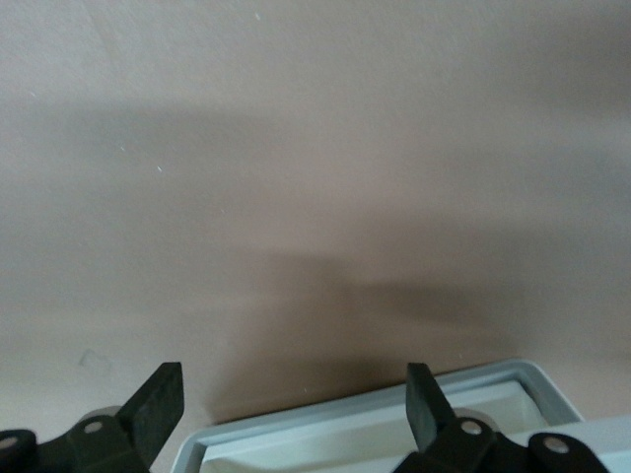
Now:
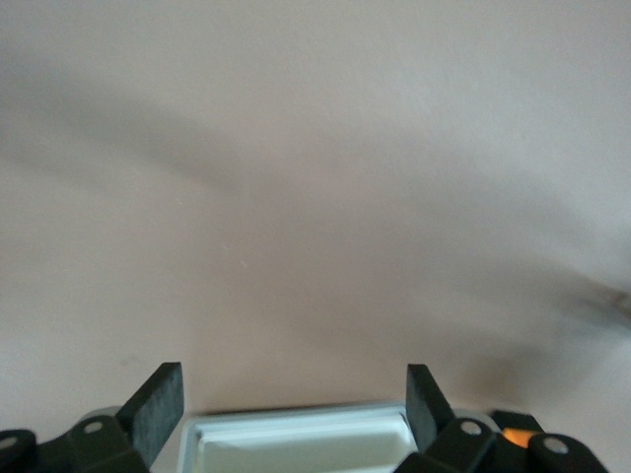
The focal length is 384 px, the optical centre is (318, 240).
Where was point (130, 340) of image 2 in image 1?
[73, 325]
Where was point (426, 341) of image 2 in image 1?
[517, 236]
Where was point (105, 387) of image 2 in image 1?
[77, 399]
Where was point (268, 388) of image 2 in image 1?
[284, 370]
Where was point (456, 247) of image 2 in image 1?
[502, 23]
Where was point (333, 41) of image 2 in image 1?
out of view
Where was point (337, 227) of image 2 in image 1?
[267, 54]
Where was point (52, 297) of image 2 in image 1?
out of view
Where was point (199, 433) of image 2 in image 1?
[203, 449]
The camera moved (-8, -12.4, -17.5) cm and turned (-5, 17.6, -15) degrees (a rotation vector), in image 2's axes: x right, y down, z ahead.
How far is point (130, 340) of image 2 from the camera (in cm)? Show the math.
Same point in image 1: (73, 325)
Lens distortion: small
With the camera's turn undone = (73, 325) rotated by (5, -17.6, 15) degrees = (-152, 207)
Disparity in x = -152 - 130 = -282 px
Pixels from centre = -152 - 318 = -470 px
Depth = (focal length * move right - pixels from centre * move ahead) / disparity = (384 * (-8) - (-470) * (-17.5)) / (-282) = (-3072 - 8225) / (-282) = -11297 / (-282) = 40.1 cm
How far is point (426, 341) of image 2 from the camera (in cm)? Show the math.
Same point in image 1: (517, 236)
Lens distortion: small
With the camera's turn undone = (517, 236) rotated by (5, -17.6, 15) degrees = (384, 237)
Disparity in y = 237 - 341 = -104 px
Pixels from centre = 237 - 240 = -3 px
Depth = (focal length * move down - pixels from centre * move ahead) / disparity = (384 * (-12.4) - (-3) * (-17.5)) / (-104) = (-4761.6 - 52.5) / (-104) = -4814.1 / (-104) = 46.3 cm
